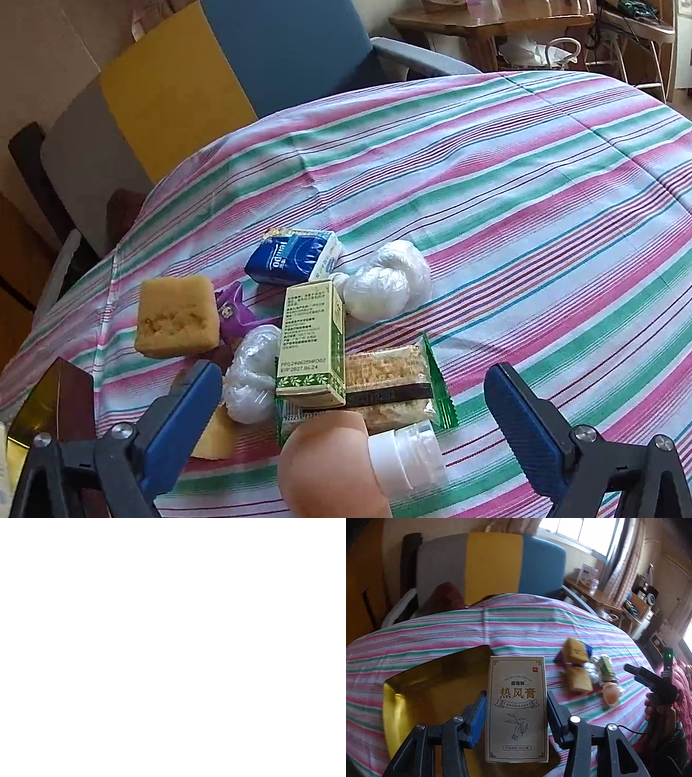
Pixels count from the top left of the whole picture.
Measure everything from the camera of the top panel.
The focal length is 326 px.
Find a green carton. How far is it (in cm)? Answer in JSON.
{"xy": [311, 343], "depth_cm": 17.4}
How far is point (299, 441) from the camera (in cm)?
16.6
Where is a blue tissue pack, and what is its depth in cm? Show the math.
Position in the image: (293, 256)
Endpoints: (248, 259), (340, 257)
Span in the image = √((340 − 248)² + (259 − 257)²) = 92 px
Physical span ≈ 8.2 cm
Depth = focal length × physical span / span in the image = 326 × 8.2 / 92 = 29.1 cm
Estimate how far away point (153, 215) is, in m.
0.411
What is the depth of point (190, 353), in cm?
21.3
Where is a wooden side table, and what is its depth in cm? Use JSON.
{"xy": [502, 19], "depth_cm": 58.8}
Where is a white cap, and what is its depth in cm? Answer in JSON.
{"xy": [401, 460], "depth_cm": 13.9}
